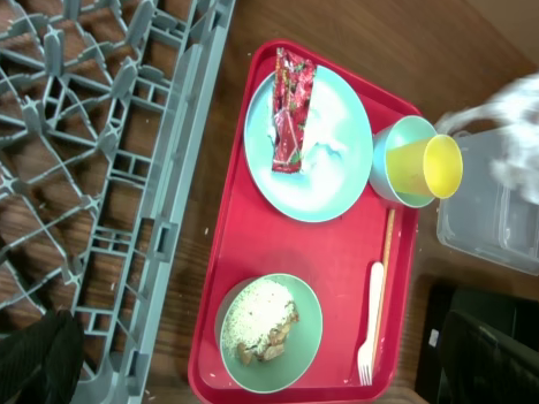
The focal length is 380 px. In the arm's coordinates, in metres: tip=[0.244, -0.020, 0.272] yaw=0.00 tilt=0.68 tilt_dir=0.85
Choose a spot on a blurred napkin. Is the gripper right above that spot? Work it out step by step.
Blurred napkin: at (538, 135)
Where the gripper would land: (115, 243)
Offset right in the picture ~ 0.256 m
Offset up in the picture ~ 0.089 m
Picture right, in the arm's axes = (cos(yaw), sin(yaw)) = (cos(0.00), sin(0.00)) = (1.000, 0.000)
Picture up, in the arm's axes = (-sin(yaw), cos(yaw)) = (0.000, 1.000)
Move = offset right * picture right + offset up * picture up = 0.256 * (1.000, 0.000) + 0.089 * (0.000, 1.000) = (0.256, 0.089) m
Target = tip + move = (0.244, -0.020) + (0.256, 0.089) = (0.500, 0.069) m
Length of the move = sqrt(0.256**2 + 0.089**2) = 0.271 m
Lined up (within 0.02 m)? 0.271 >= 0.02, so no
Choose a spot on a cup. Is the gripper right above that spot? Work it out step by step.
Cup: at (434, 166)
Where the gripper would land: (115, 243)
Offset right in the picture ~ 0.339 m
Offset up in the picture ~ 0.088 m
Picture right, in the arm's axes = (cos(yaw), sin(yaw)) = (cos(0.00), sin(0.00)) = (1.000, 0.000)
Picture up, in the arm's axes = (-sin(yaw), cos(yaw)) = (0.000, 1.000)
Move = offset right * picture right + offset up * picture up = 0.339 * (1.000, 0.000) + 0.088 * (0.000, 1.000) = (0.339, 0.088) m
Target = tip + move = (0.244, -0.020) + (0.339, 0.088) = (0.583, 0.068) m
Length of the move = sqrt(0.339**2 + 0.088**2) = 0.350 m
Lined up (within 0.02 m)? 0.350 >= 0.02, so no
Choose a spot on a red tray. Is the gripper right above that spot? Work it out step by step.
Red tray: at (237, 254)
Where the gripper would land: (115, 243)
Offset right in the picture ~ 0.127 m
Offset up in the picture ~ -0.016 m
Picture right, in the arm's axes = (cos(yaw), sin(yaw)) = (cos(0.00), sin(0.00)) = (1.000, 0.000)
Picture up, in the arm's axes = (-sin(yaw), cos(yaw)) = (0.000, 1.000)
Move = offset right * picture right + offset up * picture up = 0.127 * (1.000, 0.000) + (-0.016) * (0.000, 1.000) = (0.127, -0.016) m
Target = tip + move = (0.244, -0.020) + (0.127, -0.016) = (0.371, -0.036) m
Length of the move = sqrt(0.127**2 + (-0.016)**2) = 0.128 m
Lined up (within 0.02 m)? 0.128 >= 0.02, so no
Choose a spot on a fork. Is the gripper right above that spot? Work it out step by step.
Fork: at (370, 324)
Where the gripper would land: (115, 243)
Offset right in the picture ~ 0.320 m
Offset up in the picture ~ -0.116 m
Picture right, in the arm's axes = (cos(yaw), sin(yaw)) = (cos(0.00), sin(0.00)) = (1.000, 0.000)
Picture up, in the arm's axes = (-sin(yaw), cos(yaw)) = (0.000, 1.000)
Move = offset right * picture right + offset up * picture up = 0.320 * (1.000, 0.000) + (-0.116) * (0.000, 1.000) = (0.320, -0.116) m
Target = tip + move = (0.244, -0.020) + (0.320, -0.116) = (0.564, -0.136) m
Length of the move = sqrt(0.320**2 + (-0.116)**2) = 0.340 m
Lined up (within 0.02 m)? 0.340 >= 0.02, so no
